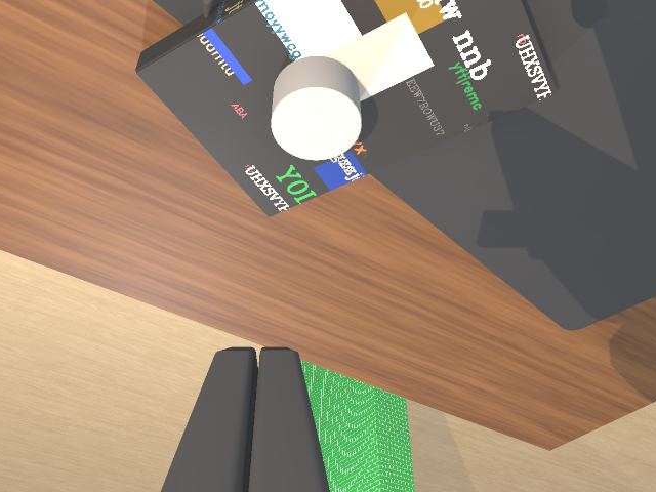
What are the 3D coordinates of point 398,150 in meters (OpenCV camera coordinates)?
(0.039, -0.054, 0.372)

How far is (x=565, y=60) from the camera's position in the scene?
1.158 ft

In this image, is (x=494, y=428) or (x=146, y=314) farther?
(x=146, y=314)

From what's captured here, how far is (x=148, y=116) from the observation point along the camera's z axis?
376 mm

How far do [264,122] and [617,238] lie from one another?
25.7 cm

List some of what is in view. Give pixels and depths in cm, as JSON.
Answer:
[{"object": "book", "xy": [393, 62], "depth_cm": 33.0}, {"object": "cylinder", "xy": [316, 109], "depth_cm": 31.7}]

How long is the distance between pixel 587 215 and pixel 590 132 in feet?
0.230

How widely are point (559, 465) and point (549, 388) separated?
2106 millimetres

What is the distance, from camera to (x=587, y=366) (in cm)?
57.7

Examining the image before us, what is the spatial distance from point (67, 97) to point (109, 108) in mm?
23

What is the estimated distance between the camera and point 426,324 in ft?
1.737

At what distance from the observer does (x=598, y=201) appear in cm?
42.9

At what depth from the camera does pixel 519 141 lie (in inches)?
15.45

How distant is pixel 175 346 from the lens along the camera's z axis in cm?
189.2

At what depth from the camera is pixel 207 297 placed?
50.2cm

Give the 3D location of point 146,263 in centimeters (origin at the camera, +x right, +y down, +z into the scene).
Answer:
(-13.1, 1.3, 47.2)
